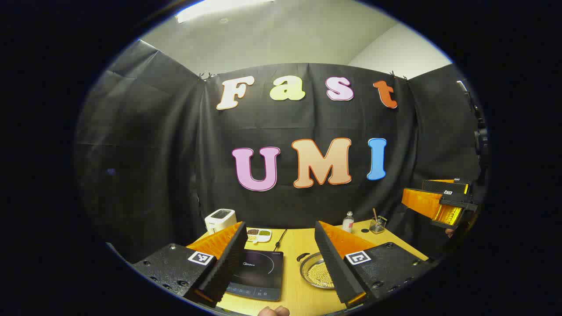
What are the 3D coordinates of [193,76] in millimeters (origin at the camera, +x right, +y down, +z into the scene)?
(-668, -750, 736)

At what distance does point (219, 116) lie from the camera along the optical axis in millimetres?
817

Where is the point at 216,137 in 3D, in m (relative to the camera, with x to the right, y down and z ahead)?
(-0.402, -0.171, 0.814)

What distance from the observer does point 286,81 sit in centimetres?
78.3

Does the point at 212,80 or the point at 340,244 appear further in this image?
the point at 212,80

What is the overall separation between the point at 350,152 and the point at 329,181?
23.1cm

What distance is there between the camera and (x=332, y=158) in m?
0.74

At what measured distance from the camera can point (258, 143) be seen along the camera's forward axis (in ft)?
2.60

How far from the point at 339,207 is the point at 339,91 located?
82.4cm

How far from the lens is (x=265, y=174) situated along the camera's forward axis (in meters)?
0.79

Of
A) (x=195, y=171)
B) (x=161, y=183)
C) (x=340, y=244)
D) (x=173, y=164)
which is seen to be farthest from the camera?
(x=195, y=171)

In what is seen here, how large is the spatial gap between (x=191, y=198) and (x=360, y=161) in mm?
1096

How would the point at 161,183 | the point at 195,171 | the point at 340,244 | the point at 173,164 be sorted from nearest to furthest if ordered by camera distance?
the point at 340,244 < the point at 161,183 < the point at 173,164 < the point at 195,171

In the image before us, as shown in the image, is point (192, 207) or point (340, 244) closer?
point (340, 244)

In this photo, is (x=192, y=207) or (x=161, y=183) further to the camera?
(x=192, y=207)

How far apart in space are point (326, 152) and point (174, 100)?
3.350 feet

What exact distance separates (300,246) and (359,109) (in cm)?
96.0

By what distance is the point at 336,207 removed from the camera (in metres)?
0.75

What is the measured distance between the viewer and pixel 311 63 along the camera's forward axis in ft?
2.47

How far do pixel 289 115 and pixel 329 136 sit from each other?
270 millimetres

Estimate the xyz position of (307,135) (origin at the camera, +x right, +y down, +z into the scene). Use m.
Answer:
(0.154, -0.166, 0.765)

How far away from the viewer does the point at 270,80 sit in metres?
0.79

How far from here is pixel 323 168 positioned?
0.75m
